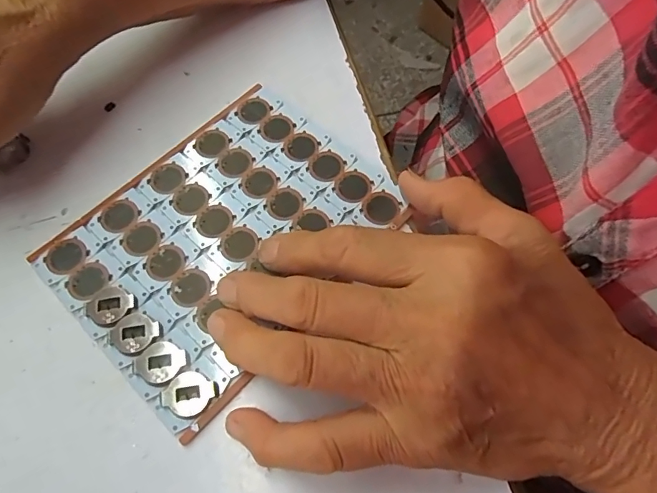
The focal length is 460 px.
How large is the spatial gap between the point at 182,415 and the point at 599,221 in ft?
0.610

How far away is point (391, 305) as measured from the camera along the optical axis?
0.506ft

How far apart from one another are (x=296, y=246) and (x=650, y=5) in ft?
0.516

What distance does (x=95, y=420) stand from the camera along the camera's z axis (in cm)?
18.1

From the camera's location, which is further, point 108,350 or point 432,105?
point 432,105

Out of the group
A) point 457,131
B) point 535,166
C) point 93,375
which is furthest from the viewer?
point 457,131

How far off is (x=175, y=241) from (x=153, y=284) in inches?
0.91

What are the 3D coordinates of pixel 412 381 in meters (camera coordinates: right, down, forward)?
(0.027, 0.044, 0.150)

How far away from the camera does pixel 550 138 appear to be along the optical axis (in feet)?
0.691

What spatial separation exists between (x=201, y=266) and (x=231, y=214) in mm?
31

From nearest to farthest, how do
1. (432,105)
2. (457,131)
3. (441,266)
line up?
(441,266), (457,131), (432,105)

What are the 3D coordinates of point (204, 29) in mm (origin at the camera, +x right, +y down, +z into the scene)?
(-78, -135, 281)

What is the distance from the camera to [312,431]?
0.524ft

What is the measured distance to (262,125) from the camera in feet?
0.805

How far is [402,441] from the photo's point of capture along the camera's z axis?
152 mm

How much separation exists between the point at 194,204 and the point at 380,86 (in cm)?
115.9

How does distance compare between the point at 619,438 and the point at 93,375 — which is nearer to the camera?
the point at 619,438

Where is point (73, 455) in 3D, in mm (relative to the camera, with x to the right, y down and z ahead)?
(-100, 82, 176)

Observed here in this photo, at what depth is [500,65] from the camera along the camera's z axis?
225 millimetres

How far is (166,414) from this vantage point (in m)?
0.179

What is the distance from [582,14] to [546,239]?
0.304ft

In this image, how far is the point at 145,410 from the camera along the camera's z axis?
18.2cm

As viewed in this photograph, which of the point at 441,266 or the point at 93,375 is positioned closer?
the point at 441,266
